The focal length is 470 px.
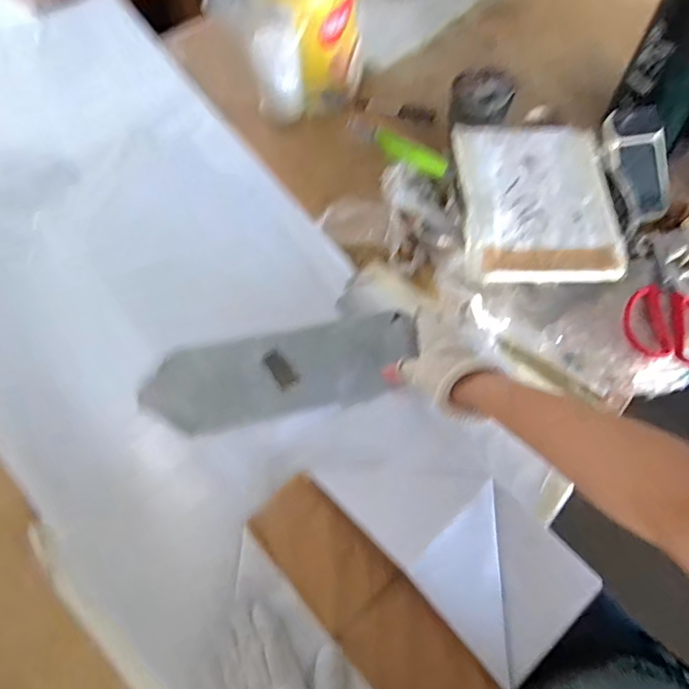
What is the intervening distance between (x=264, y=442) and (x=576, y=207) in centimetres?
45.2

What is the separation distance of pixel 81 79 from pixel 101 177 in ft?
0.560

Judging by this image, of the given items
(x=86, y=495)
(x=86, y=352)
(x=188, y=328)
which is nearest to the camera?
(x=86, y=495)

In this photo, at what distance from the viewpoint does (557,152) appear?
1.978 ft

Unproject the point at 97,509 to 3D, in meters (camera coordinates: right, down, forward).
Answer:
(-0.231, 0.157, 0.435)

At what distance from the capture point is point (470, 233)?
543 mm

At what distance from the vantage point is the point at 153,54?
28.40 inches

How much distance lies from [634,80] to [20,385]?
855 millimetres

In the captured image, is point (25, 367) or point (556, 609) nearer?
point (556, 609)

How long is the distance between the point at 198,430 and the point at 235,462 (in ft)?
0.163

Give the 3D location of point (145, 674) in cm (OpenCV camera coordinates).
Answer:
(-17.5, 29.2, 39.1)

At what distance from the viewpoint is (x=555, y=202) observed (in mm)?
560

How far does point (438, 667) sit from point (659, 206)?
619 mm

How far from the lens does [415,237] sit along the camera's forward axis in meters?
0.597

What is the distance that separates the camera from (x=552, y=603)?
400 mm

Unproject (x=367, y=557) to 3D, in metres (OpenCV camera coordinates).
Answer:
(0.022, 0.206, 0.428)

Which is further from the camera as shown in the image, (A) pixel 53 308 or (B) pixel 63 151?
(B) pixel 63 151

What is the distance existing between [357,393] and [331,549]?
0.167 m

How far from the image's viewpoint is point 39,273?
52.7 centimetres

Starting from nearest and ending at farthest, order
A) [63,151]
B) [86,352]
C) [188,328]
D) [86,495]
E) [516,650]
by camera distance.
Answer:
[516,650], [86,495], [86,352], [188,328], [63,151]

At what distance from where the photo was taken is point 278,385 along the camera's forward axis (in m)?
0.511

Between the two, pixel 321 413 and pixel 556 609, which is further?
pixel 321 413

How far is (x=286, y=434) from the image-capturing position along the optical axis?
499mm
